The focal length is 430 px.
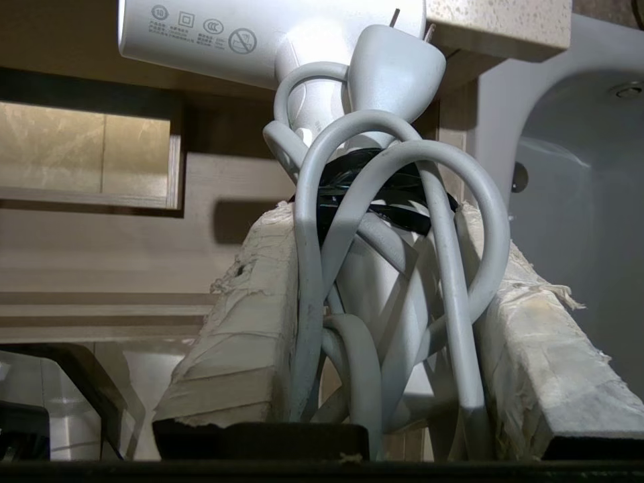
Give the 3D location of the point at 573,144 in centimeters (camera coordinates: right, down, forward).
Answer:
(60.7, -23.4, 99.8)

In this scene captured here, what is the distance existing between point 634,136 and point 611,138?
0.152 ft

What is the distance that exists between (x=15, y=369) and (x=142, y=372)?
0.315 meters

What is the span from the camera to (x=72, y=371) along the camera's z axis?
81.4 cm

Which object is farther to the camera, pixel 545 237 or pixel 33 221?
pixel 545 237

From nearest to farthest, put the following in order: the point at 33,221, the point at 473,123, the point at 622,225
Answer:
1. the point at 473,123
2. the point at 33,221
3. the point at 622,225

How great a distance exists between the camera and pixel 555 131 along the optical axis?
946 millimetres

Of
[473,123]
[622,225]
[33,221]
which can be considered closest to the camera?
[473,123]

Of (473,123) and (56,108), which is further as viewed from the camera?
(56,108)

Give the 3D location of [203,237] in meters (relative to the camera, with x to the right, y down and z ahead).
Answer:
(-0.227, -0.009, 0.838)

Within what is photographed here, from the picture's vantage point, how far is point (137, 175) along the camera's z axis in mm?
814

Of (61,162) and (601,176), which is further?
(601,176)

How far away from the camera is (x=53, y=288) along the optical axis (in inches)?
30.18

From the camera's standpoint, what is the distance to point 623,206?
0.980 m

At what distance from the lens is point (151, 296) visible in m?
0.800

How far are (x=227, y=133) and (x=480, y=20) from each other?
1.922 feet

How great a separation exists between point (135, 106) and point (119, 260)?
0.930ft

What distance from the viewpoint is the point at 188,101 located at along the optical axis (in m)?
0.820

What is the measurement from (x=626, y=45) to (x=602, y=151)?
0.379 metres

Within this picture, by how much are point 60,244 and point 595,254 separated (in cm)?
118.7

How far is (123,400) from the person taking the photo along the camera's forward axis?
1018 mm

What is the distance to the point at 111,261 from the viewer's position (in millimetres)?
793

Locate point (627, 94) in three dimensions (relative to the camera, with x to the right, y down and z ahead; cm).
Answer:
(55.3, -26.6, 74.1)
